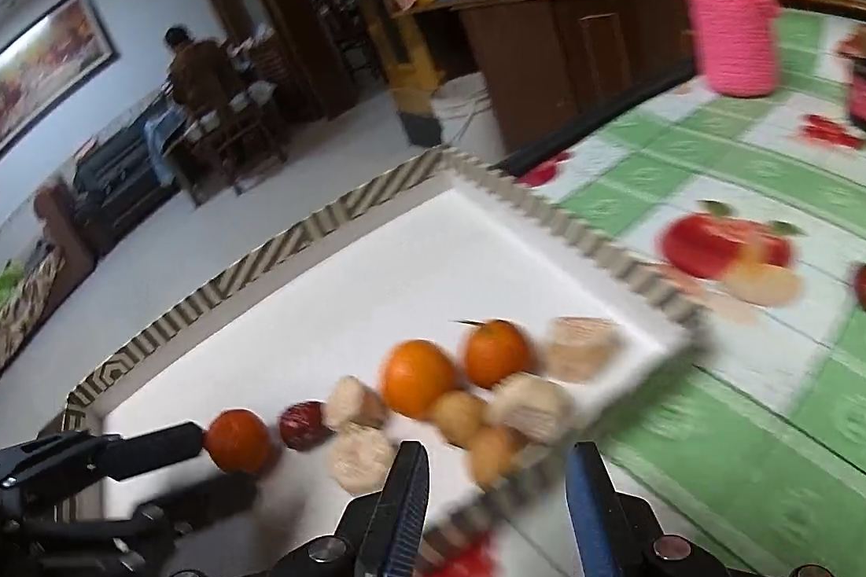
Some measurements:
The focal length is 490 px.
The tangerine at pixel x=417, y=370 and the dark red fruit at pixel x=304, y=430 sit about 6.5 cm from each other.
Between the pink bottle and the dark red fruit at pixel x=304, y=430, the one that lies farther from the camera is the pink bottle.
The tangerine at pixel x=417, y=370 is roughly 3.3 cm across.
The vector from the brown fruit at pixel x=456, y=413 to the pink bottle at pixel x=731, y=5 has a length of 39.6 cm.
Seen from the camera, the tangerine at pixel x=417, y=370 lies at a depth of 20.2 cm.
